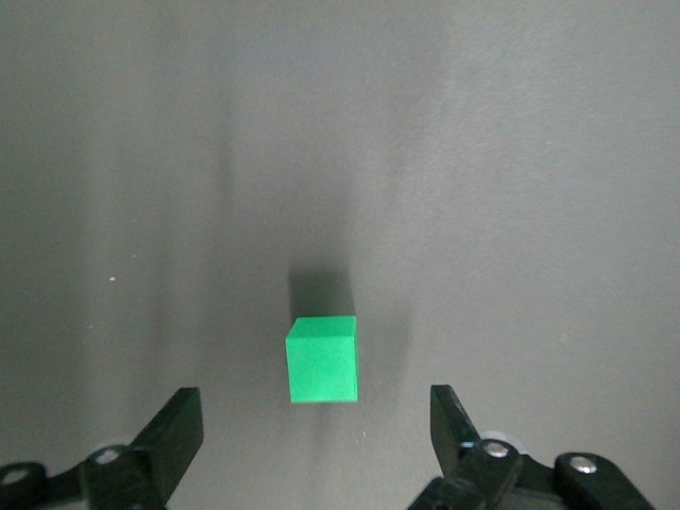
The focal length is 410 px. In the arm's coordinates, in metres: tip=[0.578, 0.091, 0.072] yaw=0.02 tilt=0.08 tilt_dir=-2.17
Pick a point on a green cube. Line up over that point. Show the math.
Green cube: at (323, 358)
Spot straight below the gripper: (326, 374)
Gap right in the picture: about -0.001 m
Gap up in the picture: about 0.008 m
Picture right, in the arm's axes = (cos(yaw), sin(yaw)) = (cos(0.02), sin(0.02)) = (1.000, 0.020)
Picture up, in the arm's axes = (-sin(yaw), cos(yaw)) = (-0.020, 1.000)
Move = gap right * picture right + gap up * picture up = -0.001 * (1.000, 0.020) + 0.008 * (-0.020, 1.000) = (-0.001, 0.008) m
New position = tip + move = (0.578, 0.091) + (-0.001, 0.008) = (0.577, 0.099) m
Length of the move = sqrt((-0.001)^2 + 0.008^2) = 0.008 m
Lined up already (within 0.02 m)? 0.008 < 0.02, so yes
